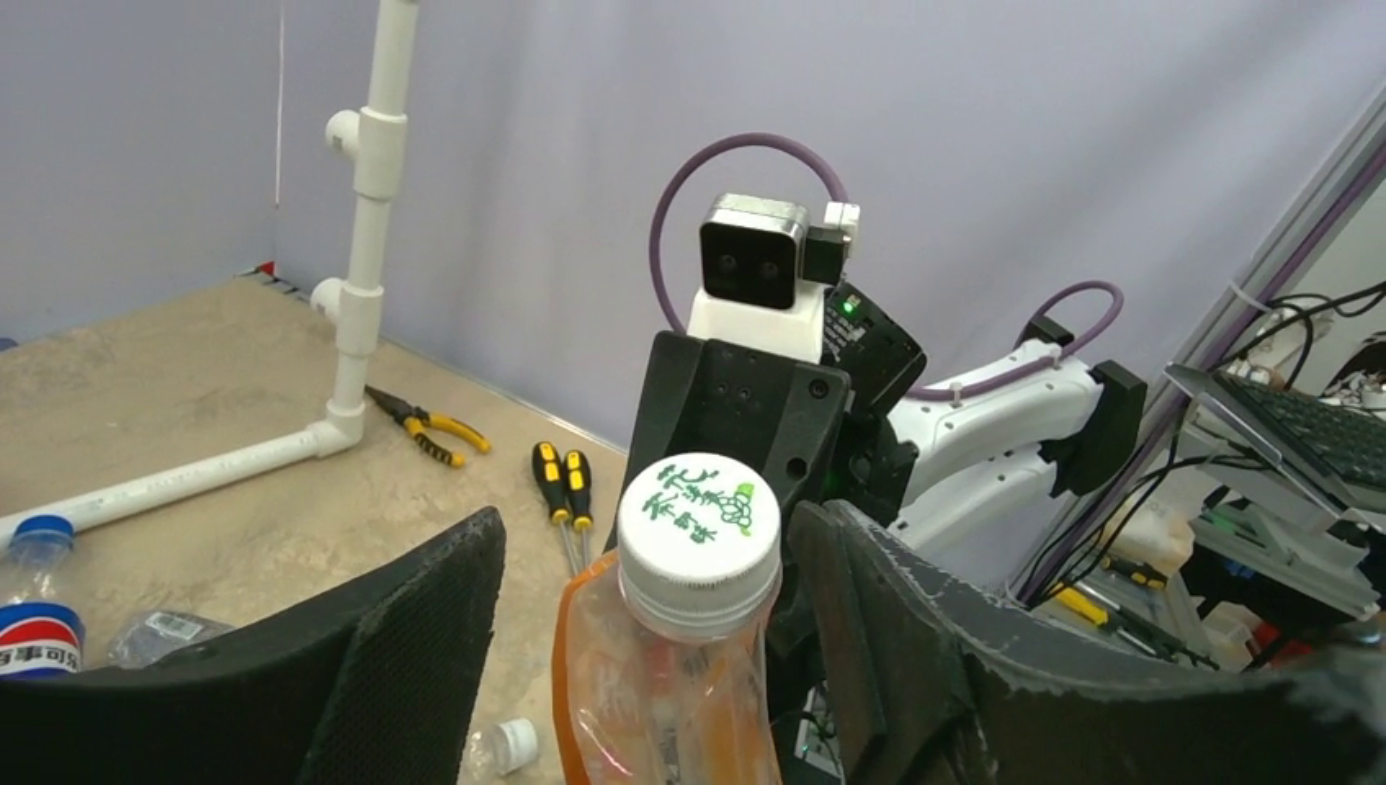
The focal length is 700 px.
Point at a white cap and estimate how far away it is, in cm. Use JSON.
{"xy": [700, 506], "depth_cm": 12.9}
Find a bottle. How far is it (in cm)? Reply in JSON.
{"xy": [41, 625], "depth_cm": 40.6}
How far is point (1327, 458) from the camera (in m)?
0.505
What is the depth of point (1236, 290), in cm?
61.8
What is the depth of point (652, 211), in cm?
76.3
